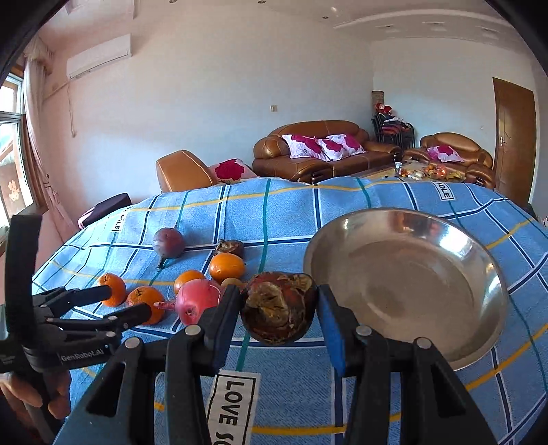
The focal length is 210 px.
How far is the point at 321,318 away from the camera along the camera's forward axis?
103 mm

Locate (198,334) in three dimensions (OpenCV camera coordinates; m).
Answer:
(-0.031, 0.039, 0.073)

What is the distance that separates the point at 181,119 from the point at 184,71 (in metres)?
0.632

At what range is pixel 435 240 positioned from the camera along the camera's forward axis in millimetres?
229

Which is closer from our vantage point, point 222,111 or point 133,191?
point 133,191

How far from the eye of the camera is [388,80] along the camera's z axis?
288.3 centimetres

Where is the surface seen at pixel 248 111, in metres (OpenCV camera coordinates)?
(-0.349, -1.583, 2.323)

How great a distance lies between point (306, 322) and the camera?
103mm

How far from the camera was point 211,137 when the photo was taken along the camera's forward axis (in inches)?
87.68

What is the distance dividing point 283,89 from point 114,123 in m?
2.224

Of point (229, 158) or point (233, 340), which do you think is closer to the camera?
point (233, 340)

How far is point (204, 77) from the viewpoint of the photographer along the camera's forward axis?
1.853 metres

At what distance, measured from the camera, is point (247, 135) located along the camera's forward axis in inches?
96.44

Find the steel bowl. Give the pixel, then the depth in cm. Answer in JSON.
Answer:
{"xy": [411, 290], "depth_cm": 19.1}

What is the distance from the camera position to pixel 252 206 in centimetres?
32.2

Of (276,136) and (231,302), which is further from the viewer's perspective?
(276,136)

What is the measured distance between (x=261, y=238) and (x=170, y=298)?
0.502 feet

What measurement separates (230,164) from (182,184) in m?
0.897
